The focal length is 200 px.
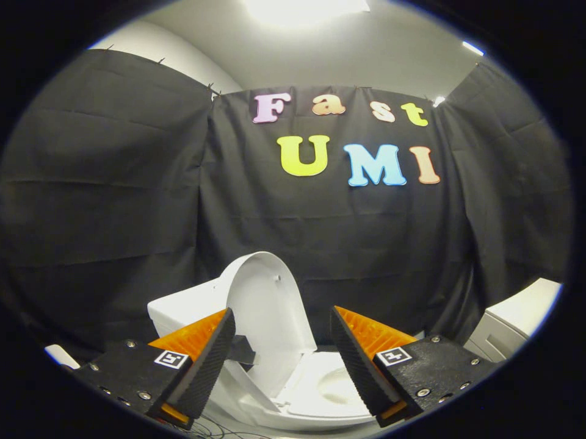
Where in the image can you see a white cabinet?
[518,317]

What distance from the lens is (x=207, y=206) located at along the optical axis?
973 mm

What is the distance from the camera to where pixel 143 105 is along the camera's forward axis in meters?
0.626

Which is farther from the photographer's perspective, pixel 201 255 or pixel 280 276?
pixel 201 255

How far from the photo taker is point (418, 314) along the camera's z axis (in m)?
0.919

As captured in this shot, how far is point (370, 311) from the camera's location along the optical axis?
3.082 feet

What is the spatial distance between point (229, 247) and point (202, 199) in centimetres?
32.7

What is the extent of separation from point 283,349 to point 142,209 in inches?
32.87

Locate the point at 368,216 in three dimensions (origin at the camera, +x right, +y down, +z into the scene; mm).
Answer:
(383, -22, 959)

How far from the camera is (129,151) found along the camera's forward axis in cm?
61.9

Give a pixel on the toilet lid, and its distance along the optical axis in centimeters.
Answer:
(267, 310), 39.7 centimeters

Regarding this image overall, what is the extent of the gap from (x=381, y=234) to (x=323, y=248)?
0.311 metres

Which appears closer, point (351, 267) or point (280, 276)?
point (280, 276)

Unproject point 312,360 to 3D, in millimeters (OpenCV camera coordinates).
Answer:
(61, 459, 431)

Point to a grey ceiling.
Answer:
(364,54)

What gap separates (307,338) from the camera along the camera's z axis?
0.499 meters

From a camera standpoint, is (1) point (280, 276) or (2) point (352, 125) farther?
(2) point (352, 125)

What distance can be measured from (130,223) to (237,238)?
1.786ft

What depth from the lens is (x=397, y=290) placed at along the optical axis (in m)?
0.933

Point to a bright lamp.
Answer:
(303, 9)

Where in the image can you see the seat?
(337, 391)

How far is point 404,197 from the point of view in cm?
95.1
